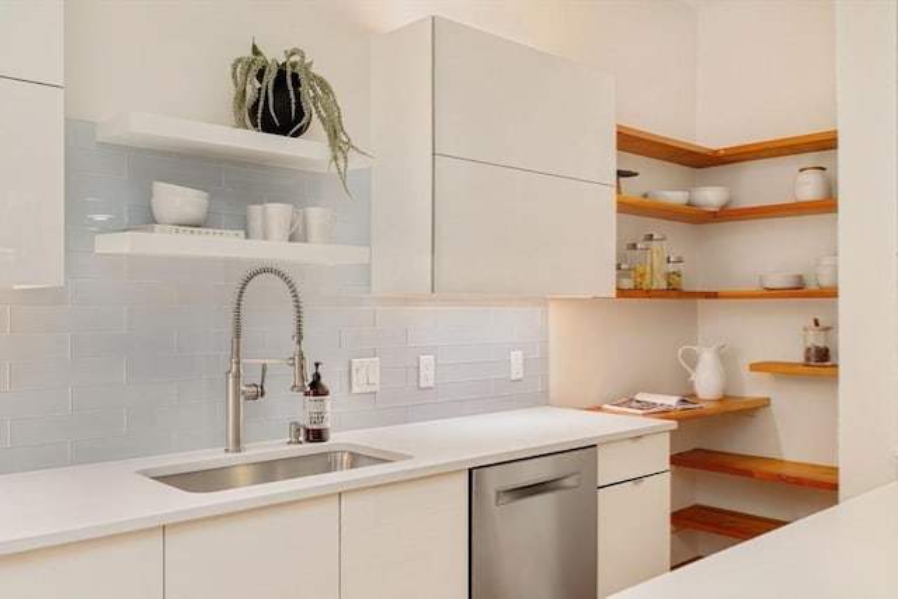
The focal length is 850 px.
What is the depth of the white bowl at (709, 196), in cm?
406.2
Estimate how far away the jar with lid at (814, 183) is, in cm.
376.4
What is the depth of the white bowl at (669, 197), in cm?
389.6
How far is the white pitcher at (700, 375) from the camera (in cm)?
397.1
